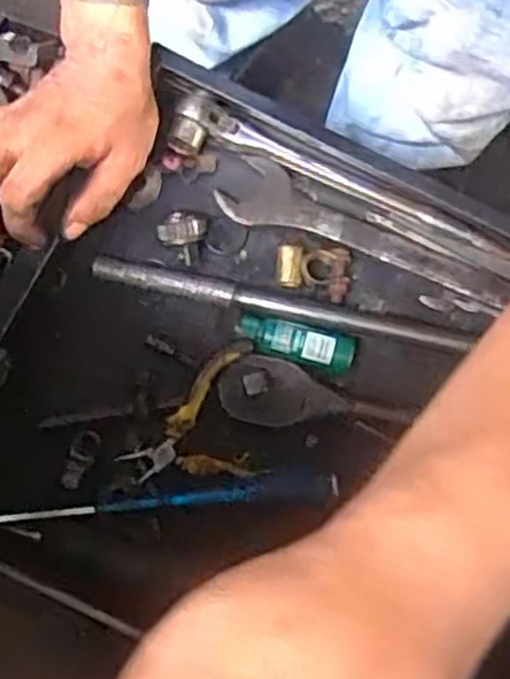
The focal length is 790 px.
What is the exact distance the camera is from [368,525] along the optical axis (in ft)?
0.578

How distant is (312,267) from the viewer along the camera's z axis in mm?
522

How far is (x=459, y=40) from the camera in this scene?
73.5 centimetres

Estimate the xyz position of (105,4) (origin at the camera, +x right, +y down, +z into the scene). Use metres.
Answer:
(-0.087, -0.195, 0.448)

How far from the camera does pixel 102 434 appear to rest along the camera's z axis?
49.3 centimetres

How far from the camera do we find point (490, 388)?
213 millimetres

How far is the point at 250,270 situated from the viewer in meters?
0.530

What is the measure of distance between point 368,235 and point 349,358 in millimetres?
83

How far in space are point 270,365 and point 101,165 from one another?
160mm

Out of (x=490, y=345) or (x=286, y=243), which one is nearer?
(x=490, y=345)

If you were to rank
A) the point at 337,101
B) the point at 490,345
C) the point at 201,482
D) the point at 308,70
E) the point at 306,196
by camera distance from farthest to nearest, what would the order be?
the point at 308,70, the point at 337,101, the point at 306,196, the point at 201,482, the point at 490,345

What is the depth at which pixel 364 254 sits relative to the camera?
52.8 cm

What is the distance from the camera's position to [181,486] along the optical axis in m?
0.480

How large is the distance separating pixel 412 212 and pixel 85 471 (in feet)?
0.879

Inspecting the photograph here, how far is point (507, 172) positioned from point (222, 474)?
0.910 meters

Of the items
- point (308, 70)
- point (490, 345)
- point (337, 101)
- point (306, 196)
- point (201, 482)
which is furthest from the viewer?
point (308, 70)

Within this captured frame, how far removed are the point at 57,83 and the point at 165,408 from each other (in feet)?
0.680

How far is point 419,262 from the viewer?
20.16 inches

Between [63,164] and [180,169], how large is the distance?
0.347ft

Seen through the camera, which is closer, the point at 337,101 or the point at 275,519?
the point at 275,519

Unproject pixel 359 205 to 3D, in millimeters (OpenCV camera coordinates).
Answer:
(70, -90, 530)

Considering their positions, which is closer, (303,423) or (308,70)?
(303,423)

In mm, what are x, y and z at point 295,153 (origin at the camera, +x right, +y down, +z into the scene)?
(27, -125, 526)
